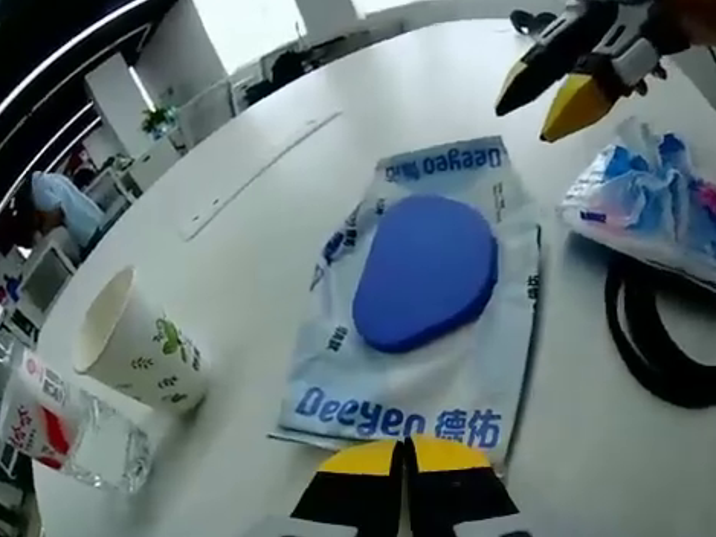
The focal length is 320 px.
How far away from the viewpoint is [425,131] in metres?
0.316

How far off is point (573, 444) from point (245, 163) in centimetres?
50.6

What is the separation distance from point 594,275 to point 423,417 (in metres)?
0.117

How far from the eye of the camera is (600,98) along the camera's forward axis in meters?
0.127

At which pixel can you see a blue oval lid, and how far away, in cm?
(426, 273), 16.5 cm

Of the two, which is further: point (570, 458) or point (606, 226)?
point (606, 226)

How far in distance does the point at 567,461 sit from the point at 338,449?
0.316ft

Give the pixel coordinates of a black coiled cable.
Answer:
(683,336)

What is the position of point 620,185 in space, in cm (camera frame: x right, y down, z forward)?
(11.9, -4.3, 11.0)

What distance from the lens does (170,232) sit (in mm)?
400

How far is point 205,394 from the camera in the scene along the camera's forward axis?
0.590 ft

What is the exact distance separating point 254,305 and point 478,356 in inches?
6.08

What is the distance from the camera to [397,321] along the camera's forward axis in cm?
15.2

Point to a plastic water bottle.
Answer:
[70, 430]

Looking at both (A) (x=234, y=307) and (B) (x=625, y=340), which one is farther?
(A) (x=234, y=307)

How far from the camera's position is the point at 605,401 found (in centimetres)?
9.7

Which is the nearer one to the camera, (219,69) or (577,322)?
(577,322)

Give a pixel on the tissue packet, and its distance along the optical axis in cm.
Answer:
(643, 202), 10.2 cm

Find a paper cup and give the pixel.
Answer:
(141, 342)

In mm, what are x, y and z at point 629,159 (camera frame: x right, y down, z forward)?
(196, -89, 167)

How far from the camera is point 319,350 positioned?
0.532ft

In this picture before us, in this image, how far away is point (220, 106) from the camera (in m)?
1.557
